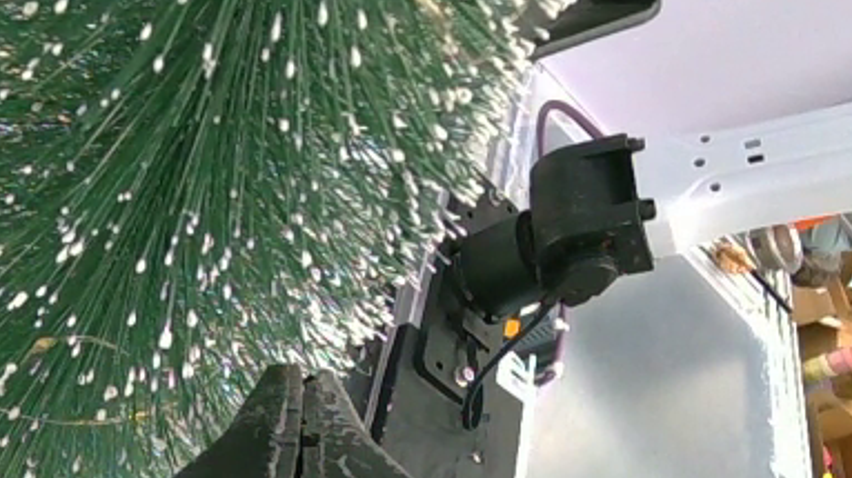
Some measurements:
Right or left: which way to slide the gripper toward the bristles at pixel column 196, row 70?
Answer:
left
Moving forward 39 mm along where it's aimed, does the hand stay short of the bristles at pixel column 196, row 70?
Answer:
no
